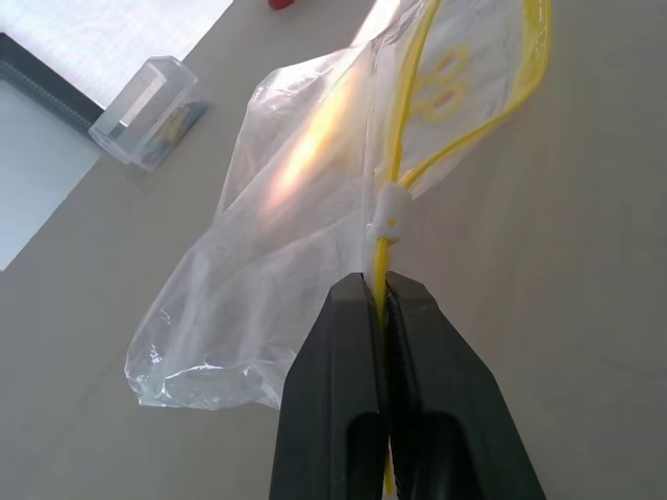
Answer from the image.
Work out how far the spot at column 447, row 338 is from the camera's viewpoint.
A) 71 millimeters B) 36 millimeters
A
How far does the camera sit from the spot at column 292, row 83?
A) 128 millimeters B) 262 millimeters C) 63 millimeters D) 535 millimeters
B
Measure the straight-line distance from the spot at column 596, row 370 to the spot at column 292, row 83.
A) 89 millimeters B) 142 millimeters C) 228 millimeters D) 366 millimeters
C
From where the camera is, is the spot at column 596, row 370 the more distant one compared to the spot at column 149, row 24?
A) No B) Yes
A
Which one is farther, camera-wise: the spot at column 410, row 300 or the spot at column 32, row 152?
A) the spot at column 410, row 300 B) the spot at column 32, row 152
B
